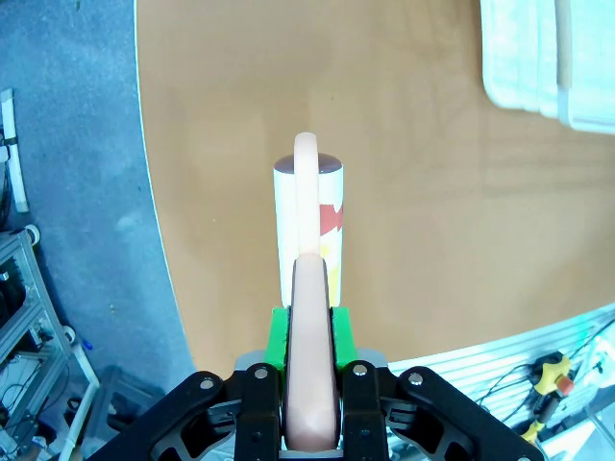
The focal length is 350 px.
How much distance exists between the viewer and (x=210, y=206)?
1.143 feet

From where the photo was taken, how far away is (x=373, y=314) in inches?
16.48

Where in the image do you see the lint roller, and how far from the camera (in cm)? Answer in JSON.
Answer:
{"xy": [308, 215], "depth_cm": 15.9}

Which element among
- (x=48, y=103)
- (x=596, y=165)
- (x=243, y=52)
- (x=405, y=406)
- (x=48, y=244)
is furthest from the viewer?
(x=48, y=244)

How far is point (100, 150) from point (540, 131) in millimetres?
1231

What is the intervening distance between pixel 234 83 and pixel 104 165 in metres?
0.992

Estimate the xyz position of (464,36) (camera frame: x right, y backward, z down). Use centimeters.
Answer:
(17.0, -30.7, -21.5)

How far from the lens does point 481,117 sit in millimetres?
342

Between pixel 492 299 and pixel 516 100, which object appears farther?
pixel 492 299

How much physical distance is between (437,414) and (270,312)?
328mm

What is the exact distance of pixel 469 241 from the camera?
0.398 metres

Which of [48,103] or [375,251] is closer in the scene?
[375,251]

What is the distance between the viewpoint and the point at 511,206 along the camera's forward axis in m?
0.387

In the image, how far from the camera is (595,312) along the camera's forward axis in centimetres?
61.1

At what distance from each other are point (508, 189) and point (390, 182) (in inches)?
6.35

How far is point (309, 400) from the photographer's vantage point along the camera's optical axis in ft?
0.322

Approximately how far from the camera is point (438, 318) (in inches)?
17.10

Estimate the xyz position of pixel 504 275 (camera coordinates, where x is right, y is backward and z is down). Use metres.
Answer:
(0.269, -0.423, 0.054)
